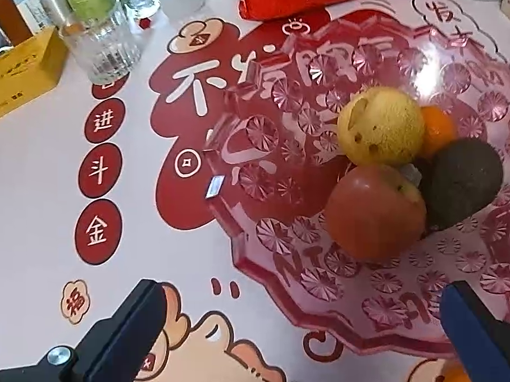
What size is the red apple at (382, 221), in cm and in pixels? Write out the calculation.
True size: about 6.3 cm
Endpoints: (340, 179), (408, 247)
Size in the image = sqrt((408 - 340)^2 + (247 - 179)^2) = 96 px
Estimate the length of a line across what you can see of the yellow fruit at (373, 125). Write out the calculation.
True size: about 6.4 cm
Endpoints: (337, 125), (423, 127)
Size in the image = sqrt((423 - 337)^2 + (127 - 125)^2) = 86 px
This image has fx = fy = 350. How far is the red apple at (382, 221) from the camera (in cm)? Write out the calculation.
Distance from the camera = focal length * true size / size in the image = 350 * 6.3 / 96 = 23.0 cm
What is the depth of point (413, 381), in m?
0.21
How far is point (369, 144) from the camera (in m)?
0.23
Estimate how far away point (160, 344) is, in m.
0.23
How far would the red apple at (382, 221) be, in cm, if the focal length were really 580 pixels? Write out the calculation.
Distance from the camera = focal length * true size / size in the image = 580 * 6.3 / 96 = 38.1 cm
